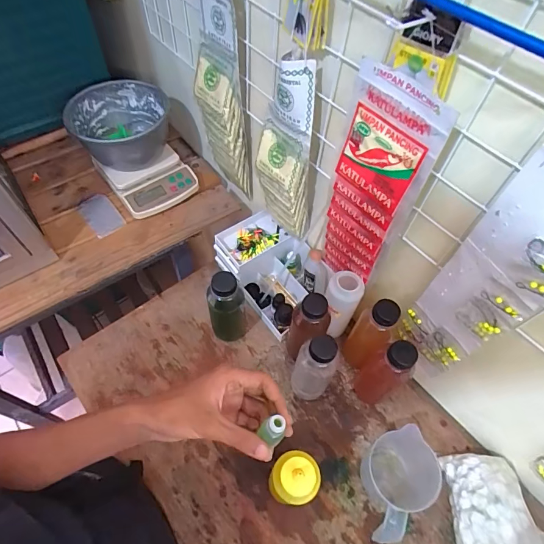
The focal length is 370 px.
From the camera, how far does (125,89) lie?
78.7cm

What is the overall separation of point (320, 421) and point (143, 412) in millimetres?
395

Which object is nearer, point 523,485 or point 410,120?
point 410,120

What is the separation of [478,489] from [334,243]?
0.428m

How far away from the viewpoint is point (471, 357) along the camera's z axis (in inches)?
21.93

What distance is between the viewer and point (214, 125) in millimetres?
685

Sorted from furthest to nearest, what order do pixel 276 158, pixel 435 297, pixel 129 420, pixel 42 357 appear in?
pixel 42 357, pixel 276 158, pixel 435 297, pixel 129 420

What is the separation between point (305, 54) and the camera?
0.460m

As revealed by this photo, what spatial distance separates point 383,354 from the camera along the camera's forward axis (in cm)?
57.6

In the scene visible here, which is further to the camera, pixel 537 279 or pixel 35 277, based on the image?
pixel 35 277

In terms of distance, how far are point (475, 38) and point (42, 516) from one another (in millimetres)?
555

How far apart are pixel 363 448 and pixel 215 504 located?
0.259 metres

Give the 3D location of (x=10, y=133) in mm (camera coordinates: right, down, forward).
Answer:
(-609, -323, 873)

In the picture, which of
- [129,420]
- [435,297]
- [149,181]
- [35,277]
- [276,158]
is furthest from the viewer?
[149,181]

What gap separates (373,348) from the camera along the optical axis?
598mm

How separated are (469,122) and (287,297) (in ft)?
1.611

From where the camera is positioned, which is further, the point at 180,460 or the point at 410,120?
the point at 180,460

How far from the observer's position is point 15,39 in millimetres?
766

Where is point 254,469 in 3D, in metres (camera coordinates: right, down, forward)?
(-0.030, 0.326, 0.619)

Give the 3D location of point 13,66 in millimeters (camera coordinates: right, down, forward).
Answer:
(-559, -443, 810)

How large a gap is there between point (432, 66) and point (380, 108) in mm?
67

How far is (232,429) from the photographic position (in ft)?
1.165

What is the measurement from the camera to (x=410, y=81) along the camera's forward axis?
14.44 inches
